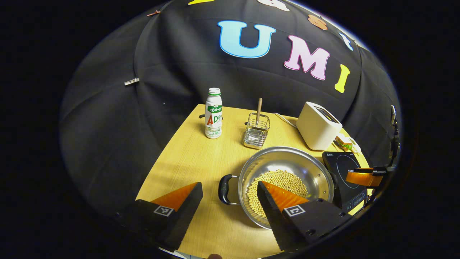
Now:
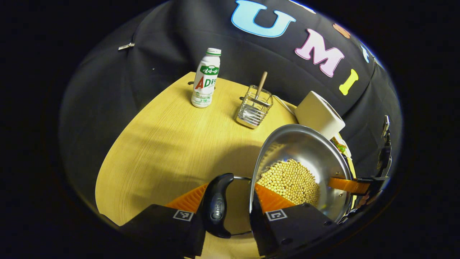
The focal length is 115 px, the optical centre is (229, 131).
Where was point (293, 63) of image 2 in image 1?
[286, 77]
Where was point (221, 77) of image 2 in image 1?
[226, 105]
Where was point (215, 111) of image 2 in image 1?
[226, 139]
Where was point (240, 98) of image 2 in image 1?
[245, 124]
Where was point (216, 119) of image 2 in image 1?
[227, 146]
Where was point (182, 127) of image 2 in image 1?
[203, 156]
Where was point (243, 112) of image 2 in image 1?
[248, 137]
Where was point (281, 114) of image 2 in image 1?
[283, 130]
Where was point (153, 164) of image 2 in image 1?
[186, 185]
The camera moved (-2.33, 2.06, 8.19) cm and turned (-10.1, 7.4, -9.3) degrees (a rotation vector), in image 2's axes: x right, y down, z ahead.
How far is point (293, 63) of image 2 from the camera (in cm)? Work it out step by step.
In image 1: (286, 77)
Lens distortion: too large to triangulate
Depth ≈ 46.2 cm
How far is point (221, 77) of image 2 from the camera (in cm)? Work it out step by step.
In image 1: (226, 105)
Lens distortion: too large to triangulate
Depth ≈ 57.6 cm
